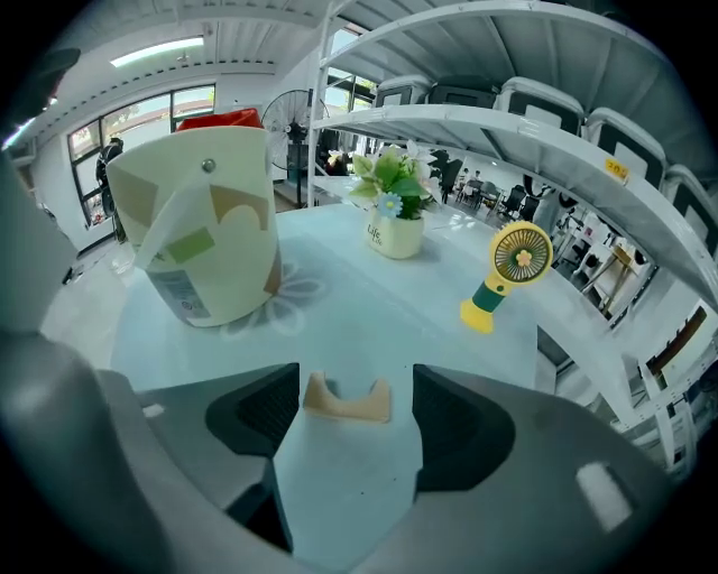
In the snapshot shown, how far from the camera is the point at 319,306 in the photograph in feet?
0.667

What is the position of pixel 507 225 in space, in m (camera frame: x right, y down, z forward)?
(0.165, -0.063, 0.144)

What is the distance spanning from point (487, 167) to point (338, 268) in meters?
5.337

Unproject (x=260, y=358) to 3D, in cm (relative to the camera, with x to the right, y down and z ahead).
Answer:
(-9.4, 7.3, 14.2)

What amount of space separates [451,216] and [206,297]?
919 millimetres

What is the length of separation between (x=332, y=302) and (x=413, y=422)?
0.156m

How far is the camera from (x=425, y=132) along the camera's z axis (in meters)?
0.709

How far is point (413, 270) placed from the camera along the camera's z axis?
0.963 ft

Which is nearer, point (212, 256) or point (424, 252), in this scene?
point (212, 256)

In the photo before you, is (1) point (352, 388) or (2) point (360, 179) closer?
(1) point (352, 388)

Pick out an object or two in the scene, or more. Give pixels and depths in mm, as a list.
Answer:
- tan arch block [347, 406]: 102 mm
- container [208, 223]: 102 mm

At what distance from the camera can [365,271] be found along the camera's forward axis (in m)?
0.271

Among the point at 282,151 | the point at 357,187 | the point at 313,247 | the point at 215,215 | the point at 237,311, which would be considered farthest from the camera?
the point at 282,151

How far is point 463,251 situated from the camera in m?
0.406

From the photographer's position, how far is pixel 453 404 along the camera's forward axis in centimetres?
5.1

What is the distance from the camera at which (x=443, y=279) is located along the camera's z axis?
28.5 centimetres

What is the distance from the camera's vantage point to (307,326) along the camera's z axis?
0.587 ft

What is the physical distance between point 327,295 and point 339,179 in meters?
1.116
